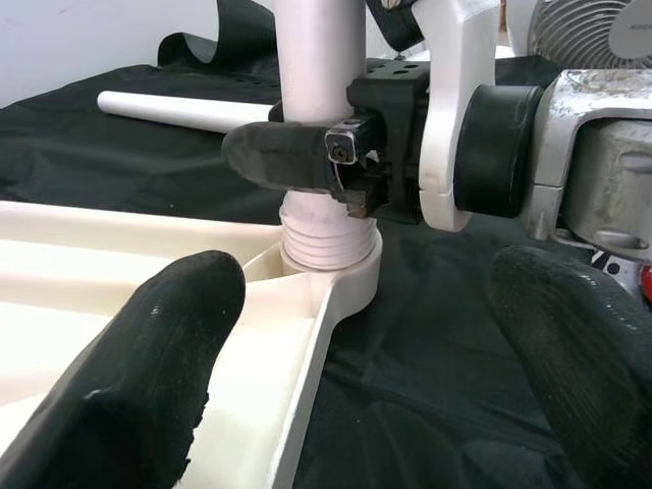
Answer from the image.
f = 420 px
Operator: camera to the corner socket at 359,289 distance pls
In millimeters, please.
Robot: 210
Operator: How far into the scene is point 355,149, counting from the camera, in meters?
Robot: 0.131
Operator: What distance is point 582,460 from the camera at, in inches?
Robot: 2.6
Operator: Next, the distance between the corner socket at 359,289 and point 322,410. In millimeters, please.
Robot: 60
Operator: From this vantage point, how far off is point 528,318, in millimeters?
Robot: 83
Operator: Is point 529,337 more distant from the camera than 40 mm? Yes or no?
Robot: Yes
